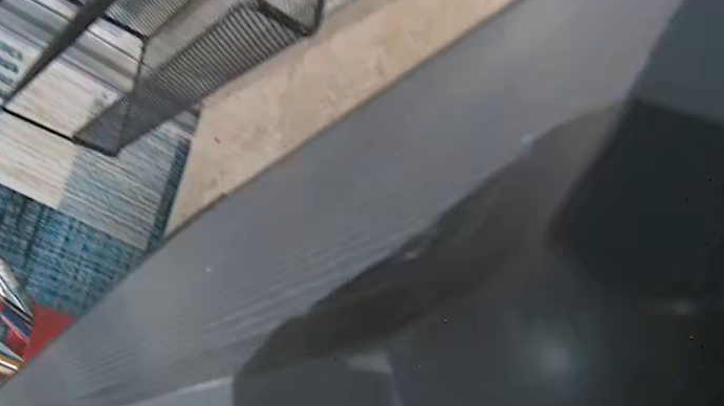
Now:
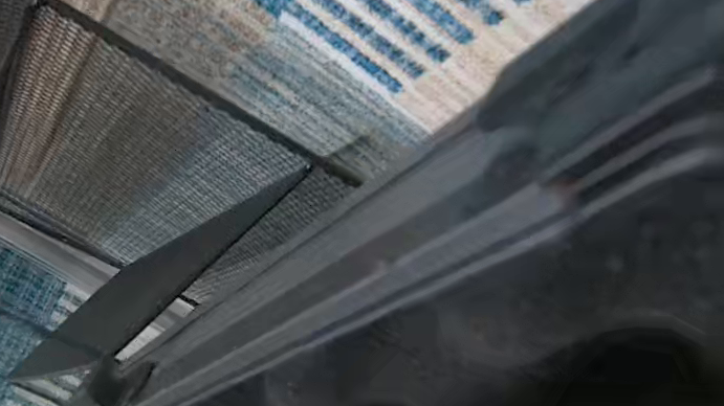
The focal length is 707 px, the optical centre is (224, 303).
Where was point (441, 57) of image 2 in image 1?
out of view
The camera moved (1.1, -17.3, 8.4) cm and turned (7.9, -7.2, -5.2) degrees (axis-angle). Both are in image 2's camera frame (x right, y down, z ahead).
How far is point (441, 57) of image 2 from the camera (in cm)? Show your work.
In image 1: out of view, so can't triangulate
Estimated depth ≈ 28.4 cm
